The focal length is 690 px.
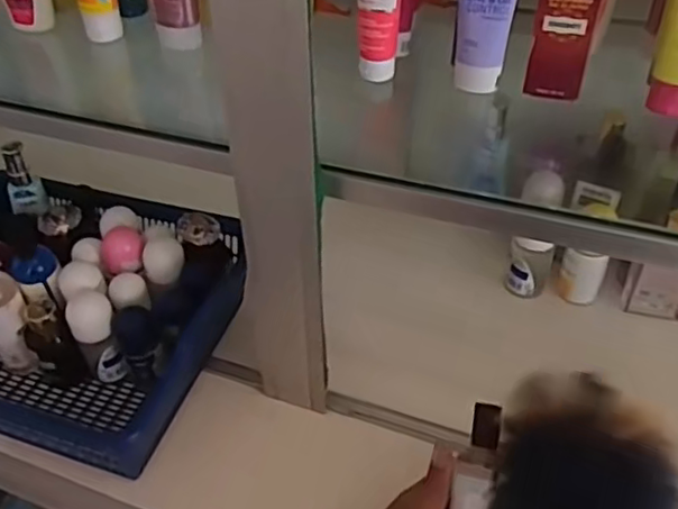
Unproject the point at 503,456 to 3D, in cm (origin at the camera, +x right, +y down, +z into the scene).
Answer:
(10.8, 13.4, 47.4)

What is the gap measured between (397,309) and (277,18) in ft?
1.503

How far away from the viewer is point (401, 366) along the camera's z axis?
31.06 inches

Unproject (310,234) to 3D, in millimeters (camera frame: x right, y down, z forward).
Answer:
(-21, -14, 481)

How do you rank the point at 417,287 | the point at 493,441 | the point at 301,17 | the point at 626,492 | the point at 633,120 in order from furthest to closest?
the point at 417,287 → the point at 633,120 → the point at 493,441 → the point at 626,492 → the point at 301,17

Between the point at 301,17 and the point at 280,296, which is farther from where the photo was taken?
the point at 280,296

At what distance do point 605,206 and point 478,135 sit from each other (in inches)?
5.55

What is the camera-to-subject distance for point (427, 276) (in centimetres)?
77.9

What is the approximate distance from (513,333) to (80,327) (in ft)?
1.528

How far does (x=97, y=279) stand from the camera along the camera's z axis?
61.1 centimetres

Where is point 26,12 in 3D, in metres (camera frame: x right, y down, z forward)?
(-0.292, -0.225, 0.621)

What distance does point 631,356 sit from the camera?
77.7cm

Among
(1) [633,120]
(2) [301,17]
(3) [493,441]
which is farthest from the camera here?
(1) [633,120]

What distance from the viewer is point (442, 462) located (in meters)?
0.485

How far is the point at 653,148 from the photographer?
0.681 m

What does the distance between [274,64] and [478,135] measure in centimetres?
38.0

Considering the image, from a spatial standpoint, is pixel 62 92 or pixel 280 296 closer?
pixel 280 296

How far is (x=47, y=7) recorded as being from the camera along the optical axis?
627mm

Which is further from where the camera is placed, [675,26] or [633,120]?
[633,120]

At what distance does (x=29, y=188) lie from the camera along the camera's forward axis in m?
0.677

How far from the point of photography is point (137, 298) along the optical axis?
0.611 meters

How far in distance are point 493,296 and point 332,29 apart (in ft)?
1.115

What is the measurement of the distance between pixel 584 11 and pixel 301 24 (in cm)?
21.9
